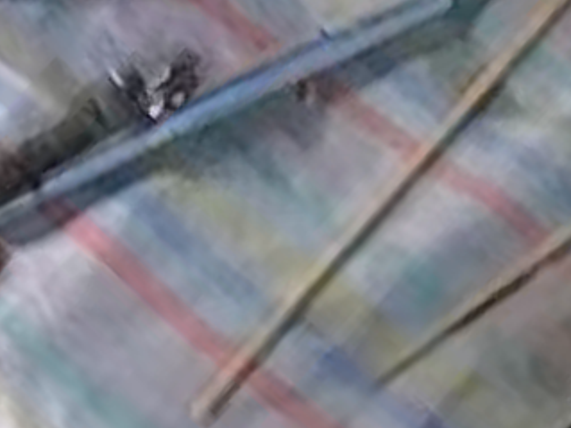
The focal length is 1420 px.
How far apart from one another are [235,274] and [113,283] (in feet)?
0.111

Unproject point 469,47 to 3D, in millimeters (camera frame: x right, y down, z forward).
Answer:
(55, -50, 439)

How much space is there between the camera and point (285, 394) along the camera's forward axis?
0.383 meters

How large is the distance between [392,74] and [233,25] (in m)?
0.050

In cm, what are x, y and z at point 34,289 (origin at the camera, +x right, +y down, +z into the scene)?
(-6.8, 2.1, 38.5)

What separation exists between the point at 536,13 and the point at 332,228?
99 millimetres

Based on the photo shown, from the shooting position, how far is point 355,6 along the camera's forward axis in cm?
44.2

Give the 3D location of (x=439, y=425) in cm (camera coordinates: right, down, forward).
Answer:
(3.9, 5.5, 38.4)

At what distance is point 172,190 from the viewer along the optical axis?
1.328 ft

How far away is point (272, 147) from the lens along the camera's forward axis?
41.5 centimetres

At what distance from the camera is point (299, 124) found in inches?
16.53

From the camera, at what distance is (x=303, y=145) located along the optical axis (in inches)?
16.43

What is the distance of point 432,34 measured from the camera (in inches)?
17.24

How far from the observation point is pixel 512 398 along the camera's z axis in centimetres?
38.9

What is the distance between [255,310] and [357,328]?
28 millimetres

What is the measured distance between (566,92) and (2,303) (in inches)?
7.00

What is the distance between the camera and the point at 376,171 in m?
0.417

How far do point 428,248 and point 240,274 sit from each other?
53mm
